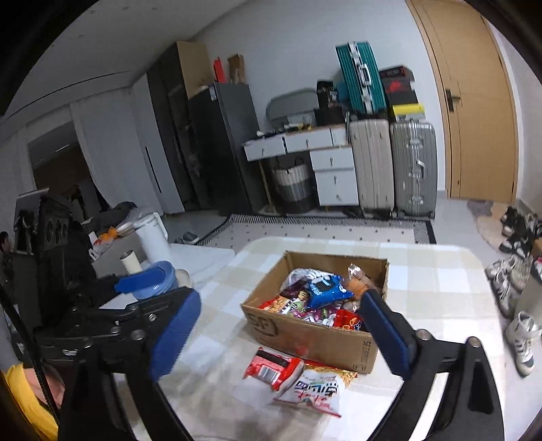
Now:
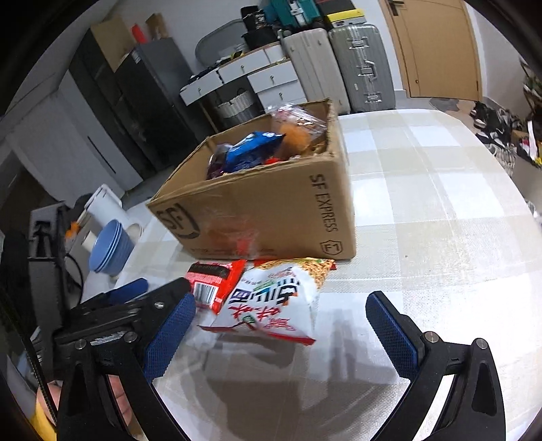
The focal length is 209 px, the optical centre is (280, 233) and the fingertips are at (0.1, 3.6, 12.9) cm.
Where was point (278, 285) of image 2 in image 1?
[326, 385]
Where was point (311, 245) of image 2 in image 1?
[348, 364]
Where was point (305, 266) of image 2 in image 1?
[342, 376]
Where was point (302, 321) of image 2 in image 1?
[337, 406]
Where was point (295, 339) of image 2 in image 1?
[331, 413]
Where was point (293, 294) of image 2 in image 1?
[335, 392]
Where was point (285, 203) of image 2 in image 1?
[344, 345]
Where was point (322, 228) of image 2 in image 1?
[358, 359]
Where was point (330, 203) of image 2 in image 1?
[368, 352]
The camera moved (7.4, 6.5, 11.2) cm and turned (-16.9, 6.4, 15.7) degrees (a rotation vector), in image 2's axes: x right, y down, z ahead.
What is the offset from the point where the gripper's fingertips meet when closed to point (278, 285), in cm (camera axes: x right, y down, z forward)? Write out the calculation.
In image 1: (326, 385)
Lens distortion: too large to triangulate
Estimated depth ≈ 14.4 cm
Right of the camera = (x - centre x) * depth / focal length = (278 - 280) * 14.4 / 209 = -0.1 cm
Down from the camera = (y - centre y) * depth / focal length = (285 - 233) * 14.4 / 209 = 3.6 cm
From the fingertips = (right, down, depth) - fingertips = (-0.1, 3.6, 14.4) - (0.1, 3.6, 12.9) = (-0.2, 0.0, 1.5) cm
Between the fingers? maybe
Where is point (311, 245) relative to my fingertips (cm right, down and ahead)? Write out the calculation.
In image 1: (348, 364)
Lens distortion: too large to triangulate
Estimated depth ≈ 17.4 cm
Right of the camera = (x - centre x) * depth / focal length = (311 - 280) * 17.4 / 209 = 2.6 cm
Down from the camera = (y - centre y) * depth / focal length = (245 - 233) * 17.4 / 209 = 1.0 cm
From the fingertips = (right, down, depth) - fingertips = (2.6, 1.0, 17.4) - (0.1, 3.6, 12.9) = (2.5, -2.6, 4.5) cm
Between the fingers? no
